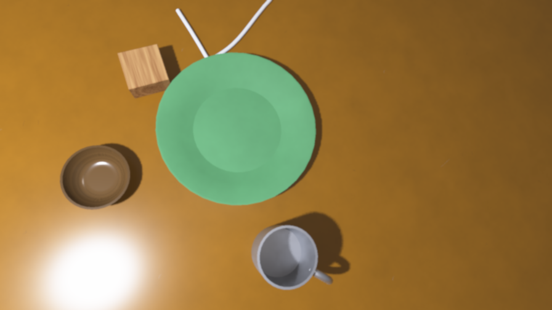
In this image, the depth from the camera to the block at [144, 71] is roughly 456 millimetres.
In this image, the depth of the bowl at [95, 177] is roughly 446 millimetres.
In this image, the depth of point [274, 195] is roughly 460 millimetres.
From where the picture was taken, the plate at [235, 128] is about 491 millimetres away.
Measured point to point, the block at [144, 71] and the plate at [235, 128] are 150 millimetres apart.
